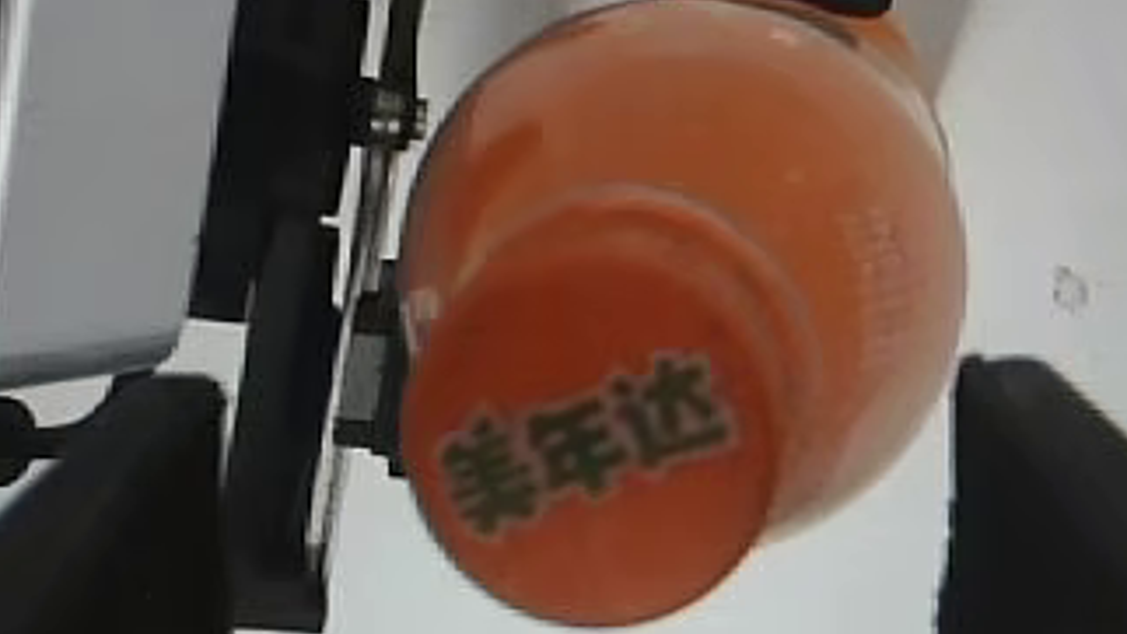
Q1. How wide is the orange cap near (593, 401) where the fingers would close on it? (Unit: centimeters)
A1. 2.9 cm

